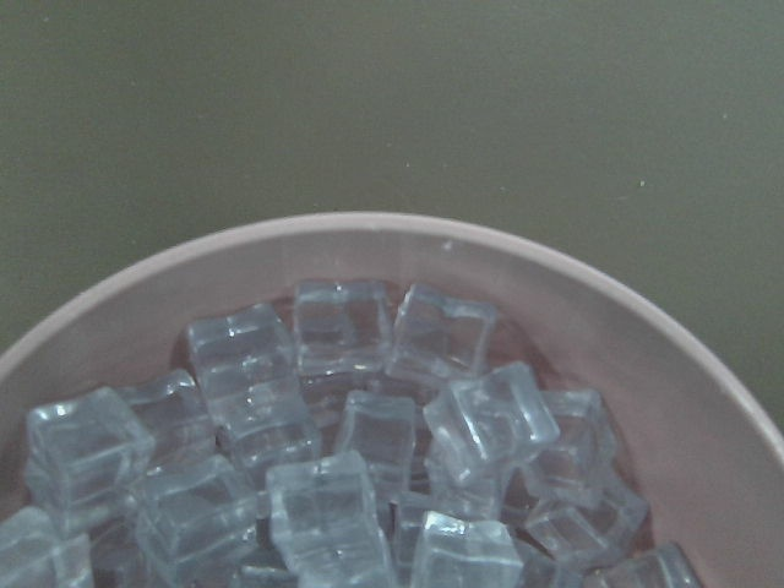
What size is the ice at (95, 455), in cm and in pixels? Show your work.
Actual size: about 3.2 cm
Endpoints: (26, 482), (151, 435)
Size in the image = sqrt((151 - 26)^2 + (482 - 435)^2) = 134 px
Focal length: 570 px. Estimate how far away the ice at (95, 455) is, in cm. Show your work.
Distance = focal length * actual size / size in the image = 570 * 3.2 / 134 = 13.6 cm
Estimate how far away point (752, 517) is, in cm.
14.0
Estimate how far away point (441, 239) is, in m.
0.157
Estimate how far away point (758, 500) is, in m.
0.137
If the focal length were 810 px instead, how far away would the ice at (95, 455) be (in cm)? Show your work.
Distance = focal length * actual size / size in the image = 810 * 3.2 / 134 = 19.3 cm
